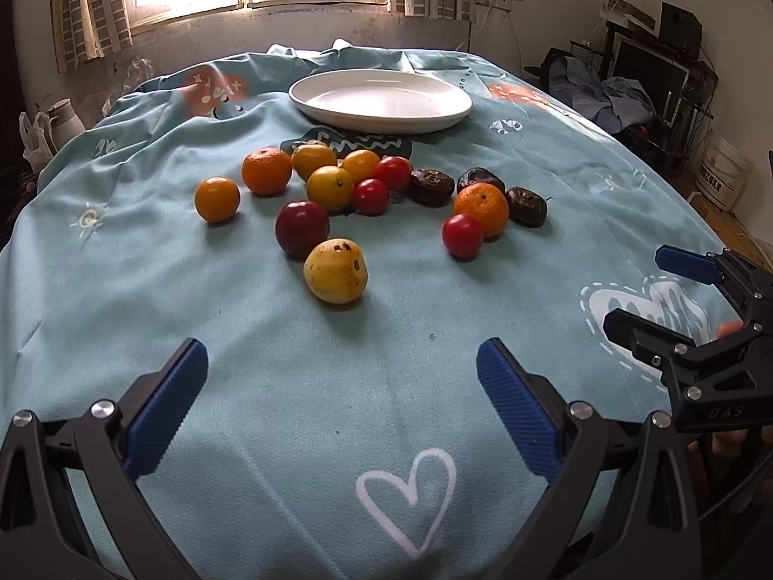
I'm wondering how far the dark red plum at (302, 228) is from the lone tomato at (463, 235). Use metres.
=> 0.111 metres
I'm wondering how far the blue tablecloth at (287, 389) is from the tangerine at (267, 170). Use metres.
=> 0.184 metres
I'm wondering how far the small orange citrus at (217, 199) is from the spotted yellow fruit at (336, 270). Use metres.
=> 0.126 metres
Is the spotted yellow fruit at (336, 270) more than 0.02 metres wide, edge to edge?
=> yep
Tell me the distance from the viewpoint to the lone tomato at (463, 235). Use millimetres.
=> 220 millimetres
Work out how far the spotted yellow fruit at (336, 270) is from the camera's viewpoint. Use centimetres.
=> 18.8 centimetres
